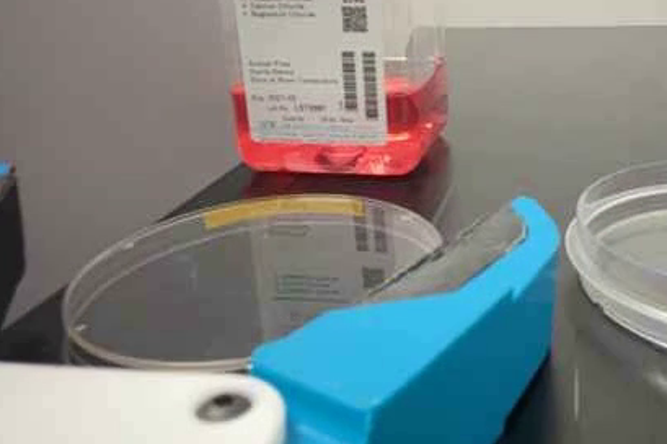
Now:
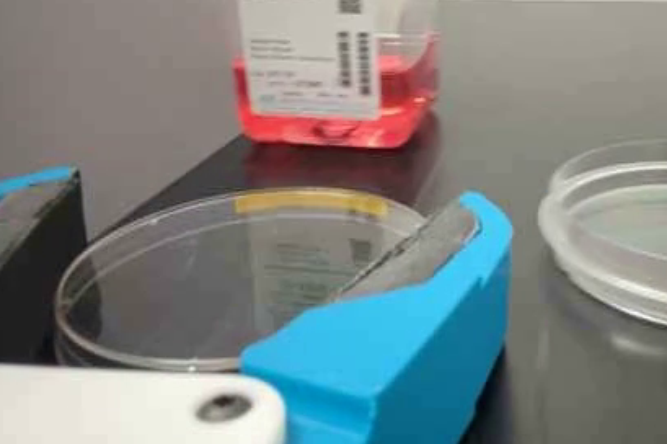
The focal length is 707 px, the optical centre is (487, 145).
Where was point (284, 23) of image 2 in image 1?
[286, 43]
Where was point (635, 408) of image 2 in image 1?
out of view
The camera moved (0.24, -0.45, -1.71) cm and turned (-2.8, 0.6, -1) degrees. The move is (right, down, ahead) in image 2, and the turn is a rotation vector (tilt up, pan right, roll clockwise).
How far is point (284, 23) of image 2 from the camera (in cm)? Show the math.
Match in image 1: (286, 43)
Lens distortion: small
Corrected for the turn = (286, 43) rotated by (2.8, -0.6, 1) degrees = (278, 3)
Disparity in y = 3 − 23 = -20 px
Pixels from centre = 3 − 145 = -142 px
Depth = (focal length × move down − pixels from centre × move ahead) ÷ disparity = (707 × (-0.45) − (-142) × (-1.71)) ÷ (-20) = (-318.15 − 242.82) ÷ (-20) = -560.97 ÷ (-20) = 28.0 cm
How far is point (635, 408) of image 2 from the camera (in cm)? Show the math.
Match in image 1: out of view, so can't triangulate
Depth ≈ 15.2 cm
